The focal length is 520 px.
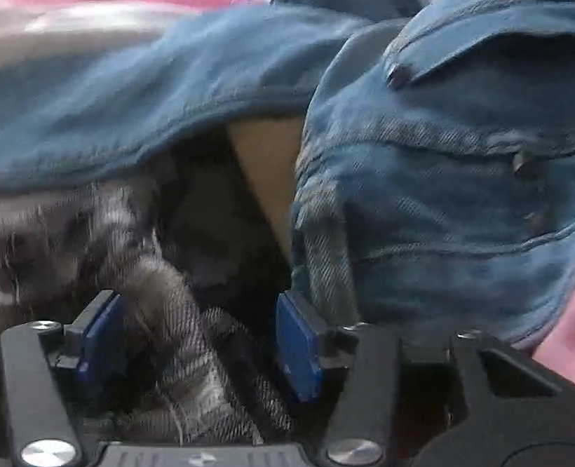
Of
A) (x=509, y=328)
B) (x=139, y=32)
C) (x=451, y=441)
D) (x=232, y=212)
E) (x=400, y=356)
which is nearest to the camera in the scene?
(x=451, y=441)

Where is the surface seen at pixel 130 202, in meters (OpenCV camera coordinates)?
(-0.071, -0.014, 0.228)

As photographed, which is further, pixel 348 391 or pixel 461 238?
pixel 461 238

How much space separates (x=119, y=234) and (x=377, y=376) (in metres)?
0.169

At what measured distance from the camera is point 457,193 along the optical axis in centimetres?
15.8

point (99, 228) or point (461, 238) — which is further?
point (99, 228)

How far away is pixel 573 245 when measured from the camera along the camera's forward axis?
0.141 metres

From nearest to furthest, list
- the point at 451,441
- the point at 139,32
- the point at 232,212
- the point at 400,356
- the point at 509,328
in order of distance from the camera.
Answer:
the point at 451,441 → the point at 400,356 → the point at 509,328 → the point at 232,212 → the point at 139,32

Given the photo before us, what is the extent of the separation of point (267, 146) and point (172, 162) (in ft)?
0.155

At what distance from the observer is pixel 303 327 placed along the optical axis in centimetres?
10.0

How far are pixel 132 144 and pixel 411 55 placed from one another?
13.3 centimetres

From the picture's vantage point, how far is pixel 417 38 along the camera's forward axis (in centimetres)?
19.6

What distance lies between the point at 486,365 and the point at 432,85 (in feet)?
0.407

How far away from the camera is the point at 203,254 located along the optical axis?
21.4 centimetres

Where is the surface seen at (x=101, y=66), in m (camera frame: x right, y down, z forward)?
(-0.114, -0.103, 0.298)

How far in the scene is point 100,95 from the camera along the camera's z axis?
0.877ft

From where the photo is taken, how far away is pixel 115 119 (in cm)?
25.5

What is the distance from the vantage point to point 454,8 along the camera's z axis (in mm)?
193

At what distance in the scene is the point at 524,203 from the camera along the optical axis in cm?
15.6

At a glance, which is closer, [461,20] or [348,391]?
[348,391]

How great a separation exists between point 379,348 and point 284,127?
14.2cm

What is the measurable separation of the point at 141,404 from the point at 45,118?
0.583ft

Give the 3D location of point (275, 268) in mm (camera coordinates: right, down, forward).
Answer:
(-5, 14, 213)
